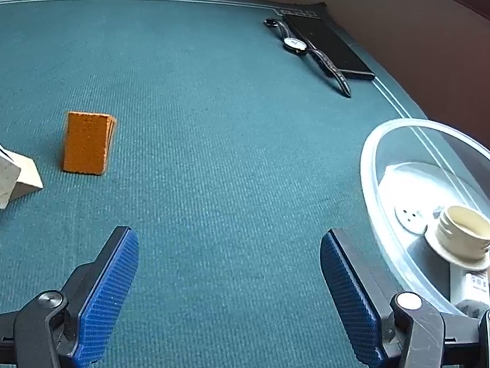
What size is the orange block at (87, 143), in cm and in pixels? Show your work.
Actual size ≈ 4.2 cm
Edges: (84, 174), (92, 112)
Size in pixels = sqrt((92 - 84)^2 + (174 - 112)^2) = 63 px
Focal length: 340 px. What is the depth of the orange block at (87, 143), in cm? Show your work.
Distance = focal length * actual size / size in pixels = 340 * 4.2 / 63 = 22.7 cm
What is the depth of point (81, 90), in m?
0.280
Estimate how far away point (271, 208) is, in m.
0.226
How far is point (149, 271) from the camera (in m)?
0.176
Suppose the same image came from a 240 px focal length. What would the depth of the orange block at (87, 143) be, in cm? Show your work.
Distance = focal length * actual size / size in pixels = 240 * 4.2 / 63 = 16.0 cm
